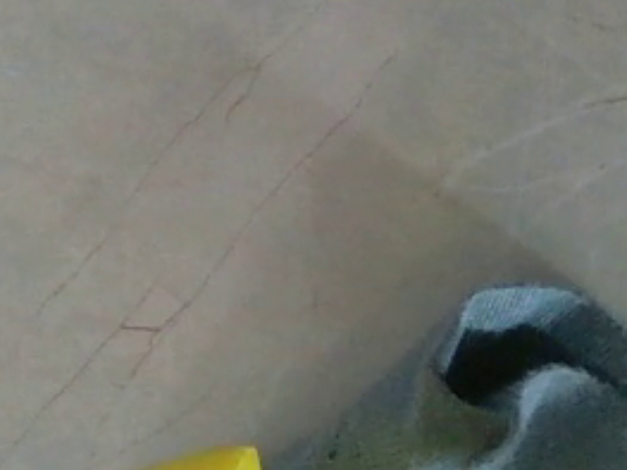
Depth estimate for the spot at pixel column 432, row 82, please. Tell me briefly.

The spot at pixel column 432, row 82 sits about 10.6 centimetres away.

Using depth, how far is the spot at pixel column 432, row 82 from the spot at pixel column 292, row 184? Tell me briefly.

Straight line: 2.2 centimetres.

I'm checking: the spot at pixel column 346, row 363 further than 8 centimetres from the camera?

Yes.

